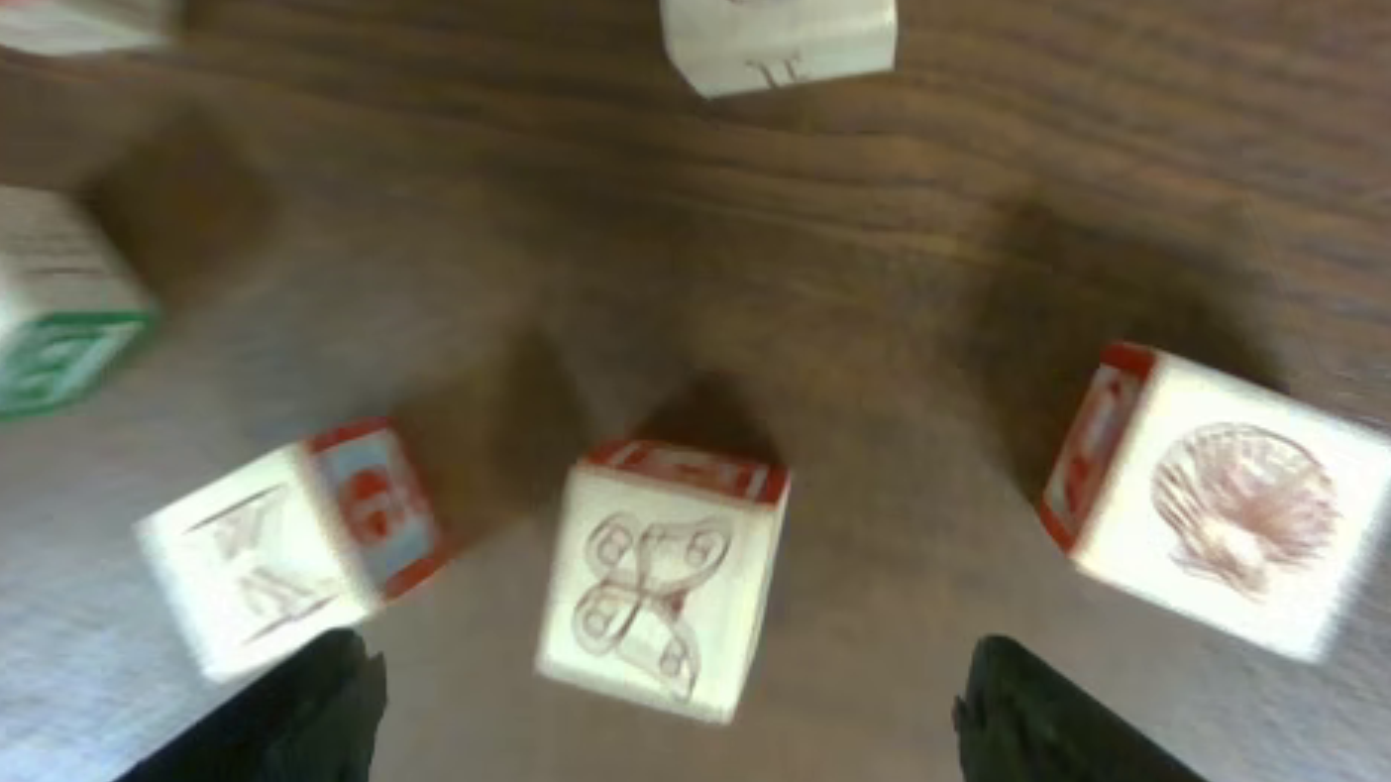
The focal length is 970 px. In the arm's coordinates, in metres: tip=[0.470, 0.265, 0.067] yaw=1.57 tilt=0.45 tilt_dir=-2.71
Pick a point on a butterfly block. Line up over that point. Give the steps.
Butterfly block: pixel (676, 509)
Where the gripper would land: (728, 561)
Offset right in the picture: about -0.008 m
Offset up in the picture: about 0.007 m
Picture right, in the arm's axes = (cos(yaw), sin(yaw)) = (cos(1.57), sin(1.57)) = (0.001, 1.000)
Picture up, in the arm's axes = (-sin(yaw), cos(yaw)) = (-1.000, 0.001)
Move = offset right * picture right + offset up * picture up = -0.008 * (0.001, 1.000) + 0.007 * (-1.000, 0.001) = (-0.007, -0.008) m
New position = tip + move = (0.470, 0.265) + (-0.007, -0.008) = (0.463, 0.257) m
Length of the move = sqrt((-0.007)^2 + (-0.008)^2) = 0.011 m
Lined up to begin with (within 0.02 m)? 0.011 < 0.02, so yes
